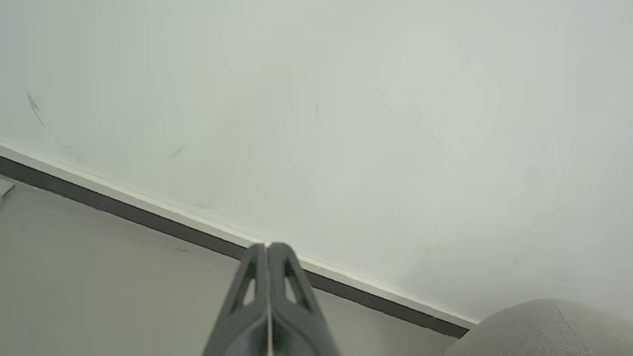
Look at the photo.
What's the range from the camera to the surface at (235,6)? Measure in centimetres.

Roughly 58.6 centimetres.

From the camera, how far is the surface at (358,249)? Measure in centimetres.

Roughly 81.9 centimetres.

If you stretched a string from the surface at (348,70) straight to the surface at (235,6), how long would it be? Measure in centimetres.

Roughly 20.0 centimetres.

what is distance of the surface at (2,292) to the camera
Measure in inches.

Roughly 18.9 inches.

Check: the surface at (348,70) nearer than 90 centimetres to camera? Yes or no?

Yes.

